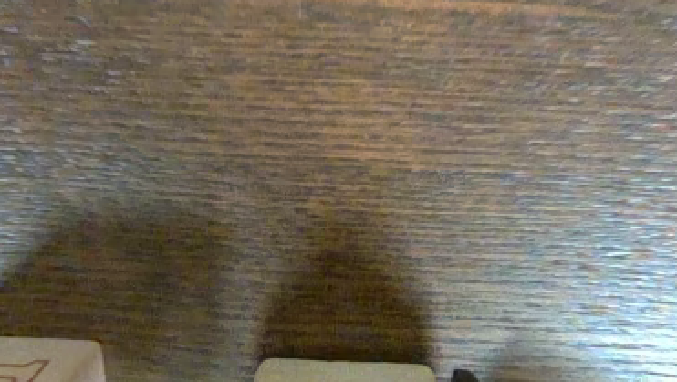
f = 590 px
I'd like the distance from the camera to the point at <468, 231>. In mm, please. 98 millimetres
how far apart the point at <648, 223> and the point at <645, 119>
In mm, please. 17 millimetres
what's the real distance the point at <668, 359> to the point at <433, 180>
In mm, please. 52 millimetres
What's the range from the camera to the point at <479, 21>? In mm, please. 91 millimetres
In this picture, how far from the camera is the point at <645, 119>? In mm, please. 94 millimetres
How far into the scene is the point at <648, 223>, counting from the camera? In mm, please. 97 millimetres
